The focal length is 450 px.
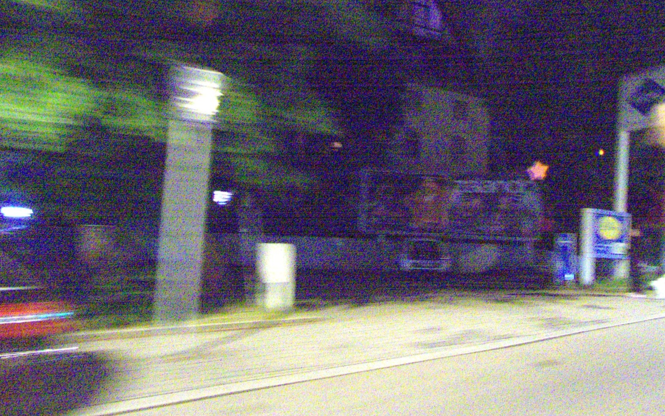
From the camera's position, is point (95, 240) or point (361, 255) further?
point (361, 255)

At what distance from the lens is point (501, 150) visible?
60.6 m

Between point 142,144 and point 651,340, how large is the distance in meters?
7.91

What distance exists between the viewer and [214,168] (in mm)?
8216

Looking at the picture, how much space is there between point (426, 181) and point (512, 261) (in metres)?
5.61

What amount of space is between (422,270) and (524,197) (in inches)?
252

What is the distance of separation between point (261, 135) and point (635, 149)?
15038 mm

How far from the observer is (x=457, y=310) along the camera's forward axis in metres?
8.17

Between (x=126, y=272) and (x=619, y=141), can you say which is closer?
(x=126, y=272)

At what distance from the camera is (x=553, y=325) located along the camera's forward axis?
7052mm

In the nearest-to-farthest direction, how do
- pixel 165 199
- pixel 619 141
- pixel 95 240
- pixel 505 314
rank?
pixel 165 199, pixel 505 314, pixel 95 240, pixel 619 141

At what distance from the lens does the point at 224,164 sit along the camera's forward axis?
7.70 meters

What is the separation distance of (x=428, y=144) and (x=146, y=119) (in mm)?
23818

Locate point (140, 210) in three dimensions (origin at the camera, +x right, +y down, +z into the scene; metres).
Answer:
(-2.91, 0.04, 6.89)

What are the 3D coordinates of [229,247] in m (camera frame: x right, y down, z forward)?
(-4.67, 1.70, 20.31)

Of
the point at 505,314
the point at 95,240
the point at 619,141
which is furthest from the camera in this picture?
the point at 619,141

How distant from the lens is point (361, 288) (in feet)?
38.9

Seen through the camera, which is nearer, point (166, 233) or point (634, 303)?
point (166, 233)

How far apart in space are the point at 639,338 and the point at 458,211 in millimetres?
13844

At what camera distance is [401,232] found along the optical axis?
21068 millimetres

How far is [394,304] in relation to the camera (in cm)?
884

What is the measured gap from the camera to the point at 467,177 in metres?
20.1

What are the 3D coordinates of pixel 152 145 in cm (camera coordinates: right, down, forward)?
(-272, -90, 690)
